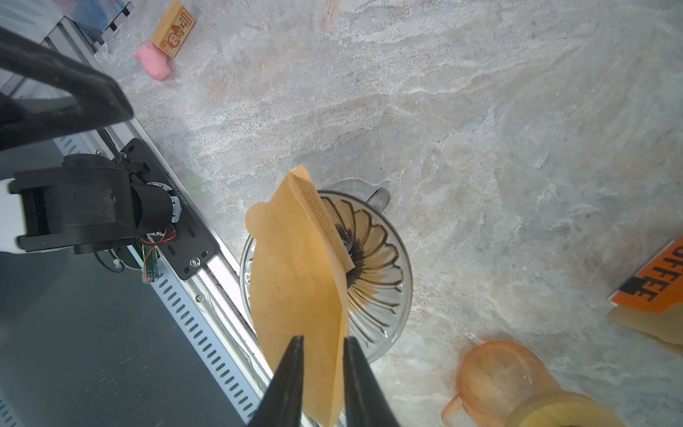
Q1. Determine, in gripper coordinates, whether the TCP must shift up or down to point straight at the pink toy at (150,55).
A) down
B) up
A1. B

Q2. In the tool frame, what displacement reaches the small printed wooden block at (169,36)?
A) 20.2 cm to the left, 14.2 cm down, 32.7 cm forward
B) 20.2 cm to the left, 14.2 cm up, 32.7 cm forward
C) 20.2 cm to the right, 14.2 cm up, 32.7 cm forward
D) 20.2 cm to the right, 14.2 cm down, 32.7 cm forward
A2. B

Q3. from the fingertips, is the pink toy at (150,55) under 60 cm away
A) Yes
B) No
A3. A

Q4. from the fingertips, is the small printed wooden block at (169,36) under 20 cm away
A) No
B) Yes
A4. A

